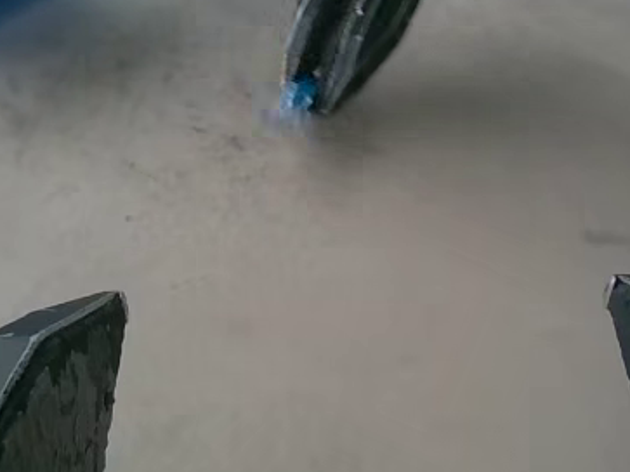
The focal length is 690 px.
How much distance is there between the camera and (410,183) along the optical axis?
250mm

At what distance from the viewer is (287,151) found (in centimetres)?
25.0

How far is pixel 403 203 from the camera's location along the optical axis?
242mm

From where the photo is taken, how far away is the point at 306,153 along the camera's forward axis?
25.2cm

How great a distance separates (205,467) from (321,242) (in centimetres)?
8.6

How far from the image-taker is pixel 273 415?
17.6 centimetres

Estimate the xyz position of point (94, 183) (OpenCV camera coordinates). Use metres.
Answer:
(-0.072, -0.017, 0.223)

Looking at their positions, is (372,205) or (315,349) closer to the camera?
(315,349)

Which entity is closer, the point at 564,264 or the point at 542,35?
the point at 564,264

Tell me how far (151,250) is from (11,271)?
0.040 metres

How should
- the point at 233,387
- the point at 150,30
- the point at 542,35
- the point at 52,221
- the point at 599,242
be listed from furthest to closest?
the point at 542,35, the point at 150,30, the point at 599,242, the point at 52,221, the point at 233,387

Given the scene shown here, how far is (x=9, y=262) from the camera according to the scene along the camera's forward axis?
0.639 ft

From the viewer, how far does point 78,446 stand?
8.1cm

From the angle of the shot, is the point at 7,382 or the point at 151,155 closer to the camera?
the point at 7,382

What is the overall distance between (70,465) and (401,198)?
18.1cm

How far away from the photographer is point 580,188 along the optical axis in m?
0.267

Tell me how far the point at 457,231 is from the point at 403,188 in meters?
0.025

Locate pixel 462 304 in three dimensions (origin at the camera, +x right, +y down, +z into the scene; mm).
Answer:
(46, 22, 214)

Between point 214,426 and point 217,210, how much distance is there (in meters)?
0.078

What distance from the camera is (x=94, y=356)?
3.47 inches

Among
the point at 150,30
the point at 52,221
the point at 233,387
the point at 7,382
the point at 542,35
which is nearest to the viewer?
the point at 7,382

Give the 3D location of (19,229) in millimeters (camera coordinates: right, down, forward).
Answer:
(-88, -2, 204)

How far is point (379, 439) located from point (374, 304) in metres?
0.046
